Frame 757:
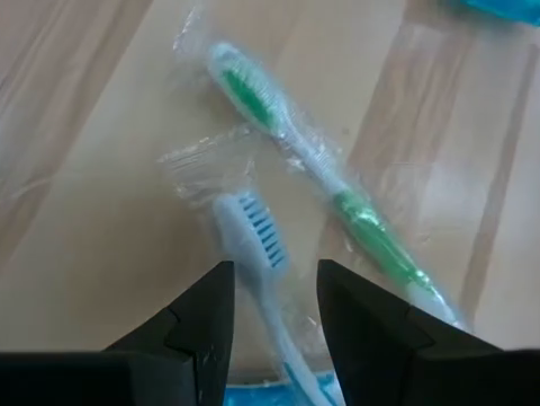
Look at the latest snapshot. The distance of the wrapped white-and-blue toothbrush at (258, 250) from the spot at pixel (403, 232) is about 3.0in.
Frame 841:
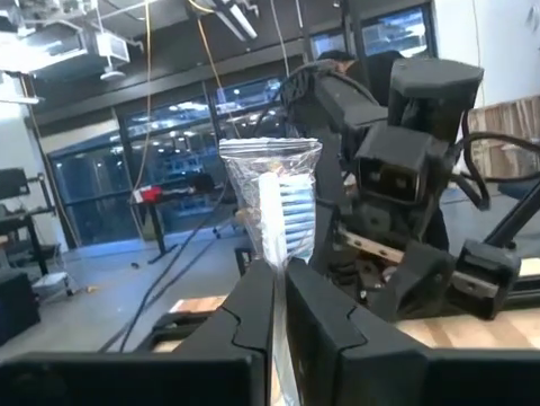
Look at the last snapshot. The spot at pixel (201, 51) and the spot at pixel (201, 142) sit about 43.1in from each other.
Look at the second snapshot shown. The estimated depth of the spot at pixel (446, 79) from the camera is 11.1in.
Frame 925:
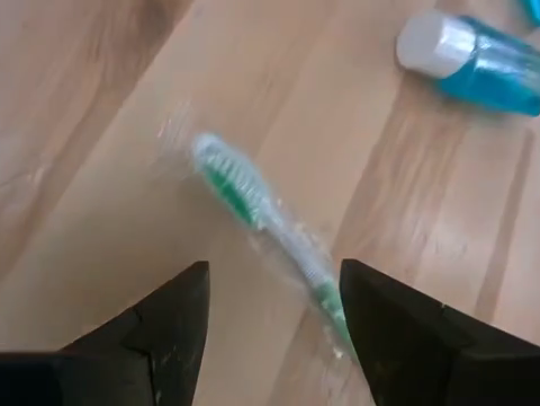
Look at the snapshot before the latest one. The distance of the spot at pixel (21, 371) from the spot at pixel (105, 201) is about 212.2in.
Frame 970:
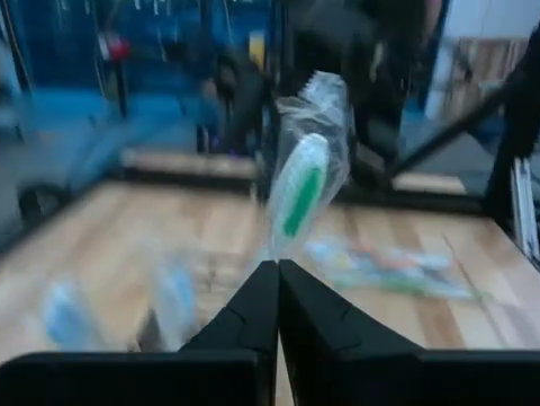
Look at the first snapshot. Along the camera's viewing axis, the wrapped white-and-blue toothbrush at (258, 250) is 4.4in out.
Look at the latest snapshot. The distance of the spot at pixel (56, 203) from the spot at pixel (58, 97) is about 183.4in.
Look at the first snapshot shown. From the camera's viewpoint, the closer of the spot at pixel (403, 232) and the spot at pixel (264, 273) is the spot at pixel (264, 273).
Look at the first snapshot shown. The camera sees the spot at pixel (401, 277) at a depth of 6.2in.
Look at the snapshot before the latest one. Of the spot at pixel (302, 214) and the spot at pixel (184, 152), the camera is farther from the spot at pixel (302, 214).
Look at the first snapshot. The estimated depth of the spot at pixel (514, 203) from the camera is 8.1in.
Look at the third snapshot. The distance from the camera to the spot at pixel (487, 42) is 6.2in.
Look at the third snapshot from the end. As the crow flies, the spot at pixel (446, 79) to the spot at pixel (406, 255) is 5.4in.
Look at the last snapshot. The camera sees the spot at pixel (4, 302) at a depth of 15.8in.
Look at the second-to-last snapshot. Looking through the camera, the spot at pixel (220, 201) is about 4.6in away.
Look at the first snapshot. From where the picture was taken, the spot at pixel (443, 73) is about 6.9in away.
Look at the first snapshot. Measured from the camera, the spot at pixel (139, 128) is 4.1in away.
